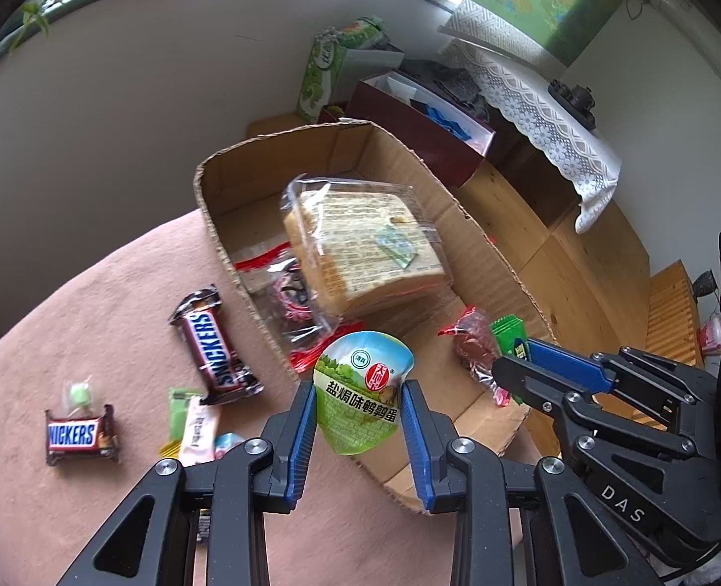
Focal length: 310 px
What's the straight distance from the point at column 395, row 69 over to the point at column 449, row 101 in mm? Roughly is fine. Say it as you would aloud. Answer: One hundred fifty-nine millimetres
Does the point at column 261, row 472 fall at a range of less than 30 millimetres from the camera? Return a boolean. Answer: False
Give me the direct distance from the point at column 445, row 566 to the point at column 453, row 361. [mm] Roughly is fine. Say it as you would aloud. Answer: One hundred seventy-three millimetres
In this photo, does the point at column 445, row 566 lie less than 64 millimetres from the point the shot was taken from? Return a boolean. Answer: False
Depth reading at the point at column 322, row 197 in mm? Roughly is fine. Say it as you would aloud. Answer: One hundred seventy-seven millimetres
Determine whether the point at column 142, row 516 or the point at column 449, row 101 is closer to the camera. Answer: The point at column 142, row 516
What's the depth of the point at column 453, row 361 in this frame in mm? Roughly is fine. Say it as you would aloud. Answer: Two hundred twenty-nine millimetres
